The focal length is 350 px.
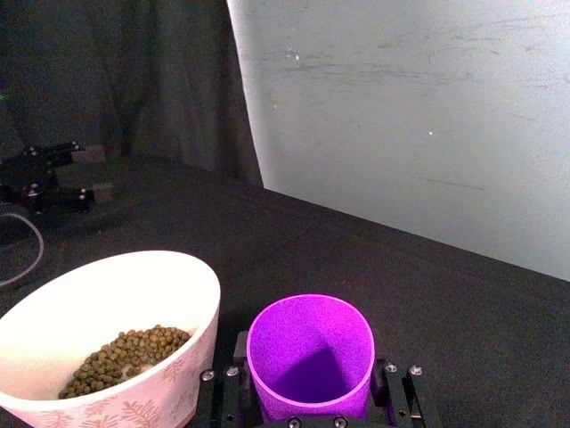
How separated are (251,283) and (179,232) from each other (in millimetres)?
161

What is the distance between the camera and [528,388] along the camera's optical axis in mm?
230

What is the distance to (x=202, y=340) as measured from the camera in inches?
7.67

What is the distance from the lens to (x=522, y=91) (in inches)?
20.69

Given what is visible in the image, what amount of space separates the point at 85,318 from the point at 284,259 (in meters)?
0.201

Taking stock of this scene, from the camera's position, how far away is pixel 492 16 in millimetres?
517

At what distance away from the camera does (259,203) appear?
525mm

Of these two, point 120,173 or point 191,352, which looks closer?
point 191,352

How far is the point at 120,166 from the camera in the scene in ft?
2.501

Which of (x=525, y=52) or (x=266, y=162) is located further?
(x=266, y=162)

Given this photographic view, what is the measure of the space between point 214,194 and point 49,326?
35.7 cm

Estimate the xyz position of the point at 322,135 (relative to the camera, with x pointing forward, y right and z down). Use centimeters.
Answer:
(82.2, 9.0, -18.4)

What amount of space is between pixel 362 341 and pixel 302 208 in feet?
1.160

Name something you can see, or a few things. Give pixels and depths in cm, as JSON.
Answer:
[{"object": "glossy pale bowl", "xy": [134, 293], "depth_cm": 27.1}]

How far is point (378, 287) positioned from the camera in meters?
0.334

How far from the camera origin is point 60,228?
0.512 m

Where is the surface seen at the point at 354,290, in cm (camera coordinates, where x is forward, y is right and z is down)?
(33.4, 6.6, 7.2)

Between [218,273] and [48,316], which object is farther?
[218,273]
